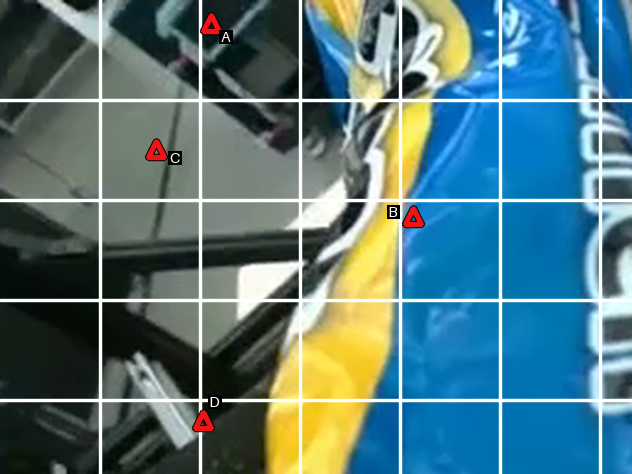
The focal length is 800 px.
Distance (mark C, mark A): 1934 mm.
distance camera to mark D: 761 mm.
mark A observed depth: 2612 mm.
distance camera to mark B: 71 mm.
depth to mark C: 4463 mm.
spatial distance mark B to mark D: 719 mm.
